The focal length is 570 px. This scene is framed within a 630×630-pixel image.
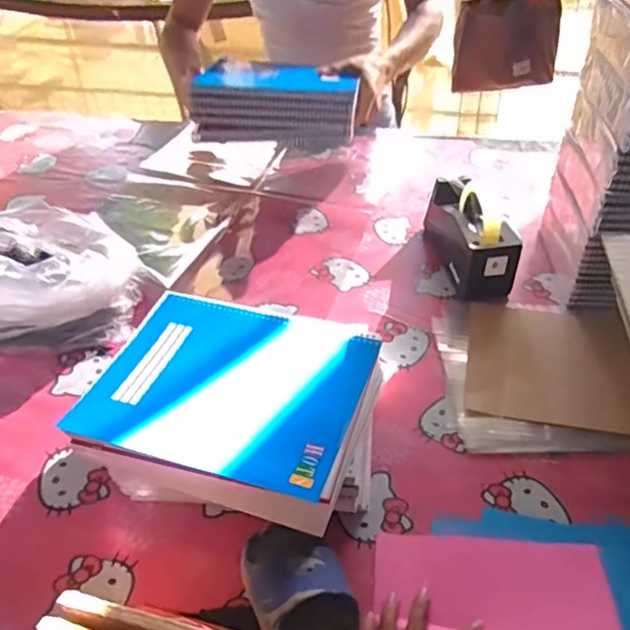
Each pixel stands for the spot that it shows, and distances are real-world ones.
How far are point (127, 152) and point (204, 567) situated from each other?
0.90 meters

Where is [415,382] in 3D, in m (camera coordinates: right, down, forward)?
(0.127, 0.086, 0.709)

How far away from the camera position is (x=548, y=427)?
639 mm

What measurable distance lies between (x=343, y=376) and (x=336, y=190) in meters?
0.58

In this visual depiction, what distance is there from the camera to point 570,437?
625mm

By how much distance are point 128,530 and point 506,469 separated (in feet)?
1.32

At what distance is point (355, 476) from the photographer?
543mm

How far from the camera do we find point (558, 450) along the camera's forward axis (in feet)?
2.02

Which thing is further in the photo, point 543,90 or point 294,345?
point 543,90

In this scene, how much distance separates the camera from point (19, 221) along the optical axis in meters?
0.91

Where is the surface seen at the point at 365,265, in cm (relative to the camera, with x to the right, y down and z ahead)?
(8.1, -7.7, 90.7)

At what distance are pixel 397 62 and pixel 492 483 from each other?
2.540 ft

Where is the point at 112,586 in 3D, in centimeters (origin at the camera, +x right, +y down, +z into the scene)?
(-18.8, 25.3, 52.7)

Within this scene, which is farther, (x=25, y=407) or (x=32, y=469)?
(x=25, y=407)

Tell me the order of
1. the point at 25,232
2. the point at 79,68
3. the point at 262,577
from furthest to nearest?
the point at 79,68 → the point at 25,232 → the point at 262,577

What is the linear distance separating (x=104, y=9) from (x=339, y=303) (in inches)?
60.76

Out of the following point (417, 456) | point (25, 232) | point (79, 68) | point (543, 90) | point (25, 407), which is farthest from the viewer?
point (79, 68)

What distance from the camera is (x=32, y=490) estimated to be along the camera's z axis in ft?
2.01

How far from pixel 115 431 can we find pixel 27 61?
2.25m

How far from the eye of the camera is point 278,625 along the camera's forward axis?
44.4 cm

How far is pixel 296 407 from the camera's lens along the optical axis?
0.53 metres

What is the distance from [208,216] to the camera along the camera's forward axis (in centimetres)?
102.7

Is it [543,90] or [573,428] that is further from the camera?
[543,90]
